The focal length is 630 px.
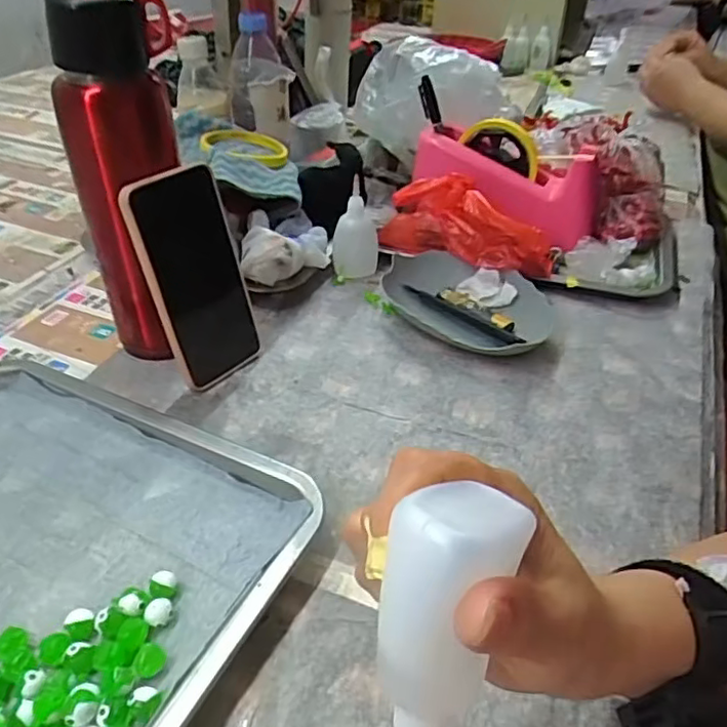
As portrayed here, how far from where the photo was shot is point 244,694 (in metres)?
0.314

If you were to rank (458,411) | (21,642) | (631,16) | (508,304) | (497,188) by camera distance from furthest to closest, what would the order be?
(631,16), (497,188), (508,304), (458,411), (21,642)

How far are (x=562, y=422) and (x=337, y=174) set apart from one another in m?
0.349

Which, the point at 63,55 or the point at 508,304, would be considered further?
the point at 508,304

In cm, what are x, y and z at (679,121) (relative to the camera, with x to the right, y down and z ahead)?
(51.1, -39.1, 102.8)

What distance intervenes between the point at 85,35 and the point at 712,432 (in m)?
0.510

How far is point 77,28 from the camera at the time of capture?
391mm

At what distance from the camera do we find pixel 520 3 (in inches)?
47.74

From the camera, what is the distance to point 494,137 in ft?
2.149

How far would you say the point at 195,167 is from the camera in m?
0.460

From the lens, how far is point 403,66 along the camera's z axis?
26.52 inches

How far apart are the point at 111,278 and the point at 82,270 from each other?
0.518ft

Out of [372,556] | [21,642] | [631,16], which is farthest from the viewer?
[631,16]

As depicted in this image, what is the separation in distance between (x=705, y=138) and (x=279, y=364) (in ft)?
2.729

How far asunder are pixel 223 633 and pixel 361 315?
32.8 cm

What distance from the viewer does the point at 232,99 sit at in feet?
2.381

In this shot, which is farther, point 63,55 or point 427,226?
point 427,226

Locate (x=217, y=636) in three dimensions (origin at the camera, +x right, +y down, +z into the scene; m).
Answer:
(-0.075, 0.141, 0.321)

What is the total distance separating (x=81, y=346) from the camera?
542mm

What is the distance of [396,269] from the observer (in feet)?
2.001

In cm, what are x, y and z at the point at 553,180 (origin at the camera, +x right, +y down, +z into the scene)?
(19.4, -18.7, 64.8)

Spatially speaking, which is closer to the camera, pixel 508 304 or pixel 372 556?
pixel 372 556

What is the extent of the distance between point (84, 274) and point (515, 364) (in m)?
0.430
